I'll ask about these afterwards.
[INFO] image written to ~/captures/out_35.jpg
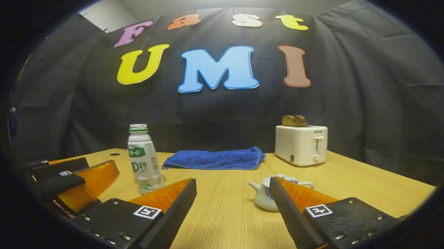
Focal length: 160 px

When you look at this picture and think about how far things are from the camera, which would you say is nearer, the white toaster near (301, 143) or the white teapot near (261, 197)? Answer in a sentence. That's the white teapot.
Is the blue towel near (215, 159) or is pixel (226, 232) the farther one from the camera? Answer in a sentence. The blue towel near (215, 159) is further.
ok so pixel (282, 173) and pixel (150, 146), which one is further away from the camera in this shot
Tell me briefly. Pixel (282, 173), I'd say.
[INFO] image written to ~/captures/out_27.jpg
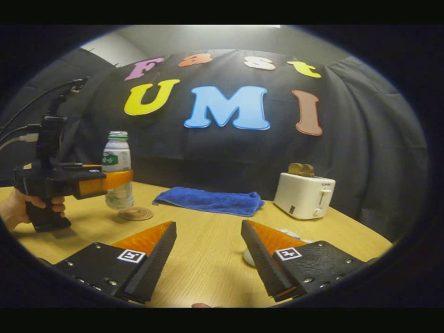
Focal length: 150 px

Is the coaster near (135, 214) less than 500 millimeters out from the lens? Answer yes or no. yes
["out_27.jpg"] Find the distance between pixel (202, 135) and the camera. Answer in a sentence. Pixel (202, 135) sits about 654 millimeters away.
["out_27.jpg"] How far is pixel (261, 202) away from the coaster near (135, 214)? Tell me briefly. 408 millimeters
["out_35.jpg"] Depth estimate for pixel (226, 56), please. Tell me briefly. Looks like 692 millimeters.
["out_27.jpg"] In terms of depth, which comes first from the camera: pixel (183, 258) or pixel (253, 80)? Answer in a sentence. Pixel (183, 258) is nearer the lens.
